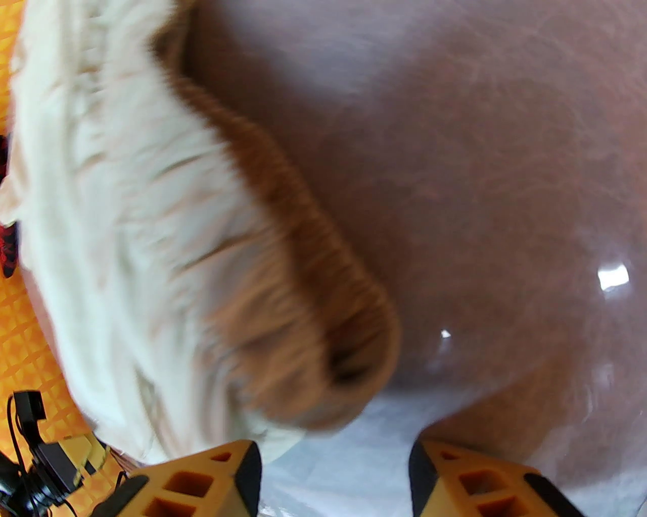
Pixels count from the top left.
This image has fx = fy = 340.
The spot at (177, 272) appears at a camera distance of 3.4 inches.
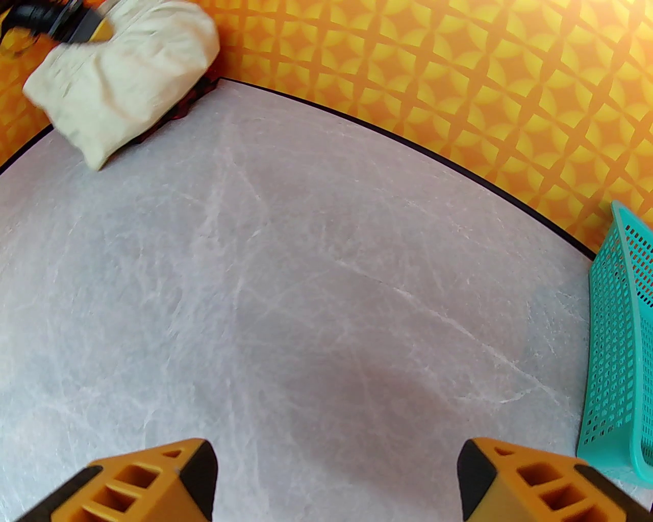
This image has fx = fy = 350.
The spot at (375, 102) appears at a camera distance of 17.2 inches.
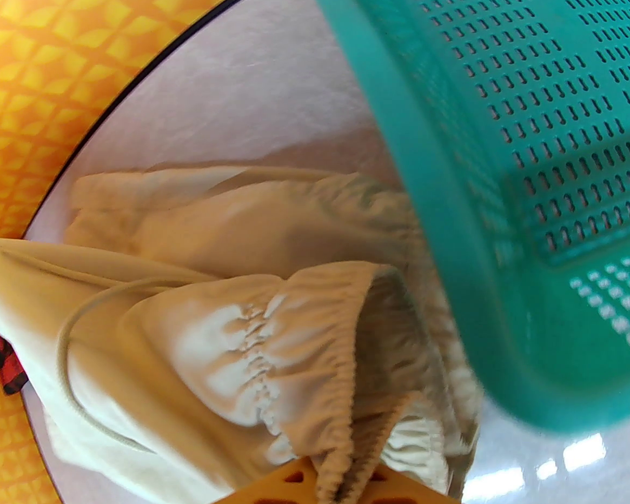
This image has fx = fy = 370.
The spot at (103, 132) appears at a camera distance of 13.1 inches.
